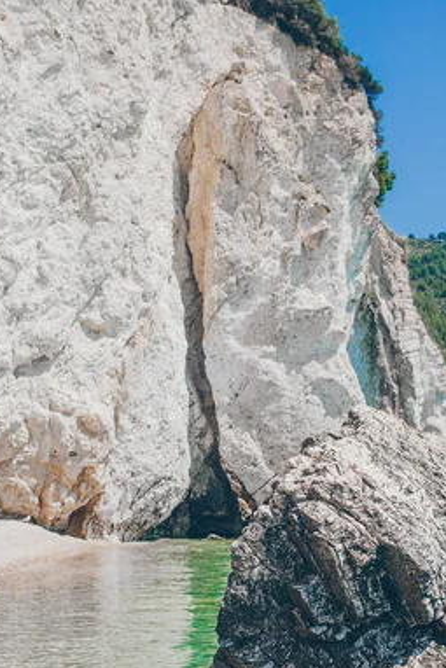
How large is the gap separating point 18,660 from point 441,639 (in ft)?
16.1

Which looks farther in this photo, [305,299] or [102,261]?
[305,299]

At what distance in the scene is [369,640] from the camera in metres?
6.74

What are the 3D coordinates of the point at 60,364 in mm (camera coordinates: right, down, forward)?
(-4026, 761, 22247)

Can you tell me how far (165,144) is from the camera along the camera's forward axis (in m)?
27.5

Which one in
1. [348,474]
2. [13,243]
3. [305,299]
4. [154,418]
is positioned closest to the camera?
[348,474]

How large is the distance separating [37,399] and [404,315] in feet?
82.3

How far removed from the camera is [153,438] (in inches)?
984

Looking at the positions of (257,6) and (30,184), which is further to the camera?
(257,6)

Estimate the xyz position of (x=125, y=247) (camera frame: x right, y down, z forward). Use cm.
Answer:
(-263, -232, 2432)

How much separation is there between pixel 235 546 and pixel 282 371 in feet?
72.2

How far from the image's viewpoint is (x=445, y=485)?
780 centimetres

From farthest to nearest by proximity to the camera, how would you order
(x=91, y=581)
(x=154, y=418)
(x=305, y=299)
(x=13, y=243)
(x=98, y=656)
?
(x=305, y=299), (x=154, y=418), (x=13, y=243), (x=91, y=581), (x=98, y=656)

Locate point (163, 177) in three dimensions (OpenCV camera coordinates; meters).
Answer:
(-1.77, -4.65, 27.09)

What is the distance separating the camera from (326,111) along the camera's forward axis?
111ft

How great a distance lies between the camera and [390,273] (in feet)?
140

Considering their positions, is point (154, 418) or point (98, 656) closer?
point (98, 656)

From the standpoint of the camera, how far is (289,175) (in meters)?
30.2

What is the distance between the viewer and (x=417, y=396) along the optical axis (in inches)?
1665

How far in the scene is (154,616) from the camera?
12.4 m

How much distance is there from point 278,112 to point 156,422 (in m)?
12.2

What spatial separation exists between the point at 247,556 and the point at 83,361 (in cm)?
1589

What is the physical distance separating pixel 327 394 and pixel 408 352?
12.9 metres
